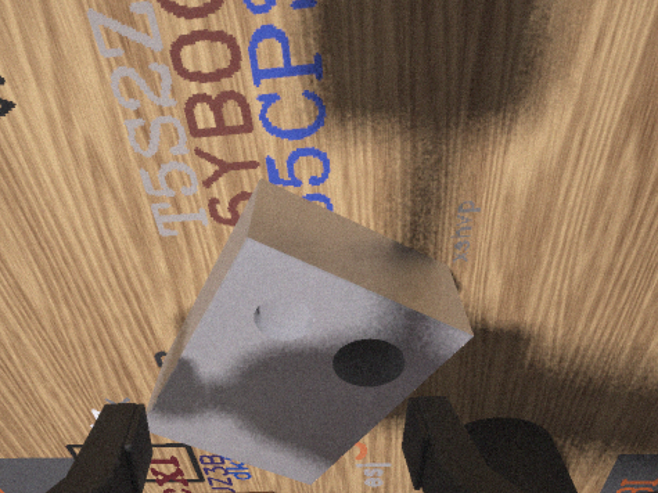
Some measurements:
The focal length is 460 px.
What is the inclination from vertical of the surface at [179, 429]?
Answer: Approximately 90 degrees
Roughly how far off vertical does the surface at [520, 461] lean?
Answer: Approximately 1 degree
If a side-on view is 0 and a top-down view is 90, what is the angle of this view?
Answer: Approximately 54 degrees
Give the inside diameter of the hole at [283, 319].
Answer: Approximately 1.7cm
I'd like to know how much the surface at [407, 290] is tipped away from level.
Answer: Approximately 90 degrees
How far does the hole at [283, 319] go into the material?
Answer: Approximately 0.5cm
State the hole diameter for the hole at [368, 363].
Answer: Approximately 2.2cm
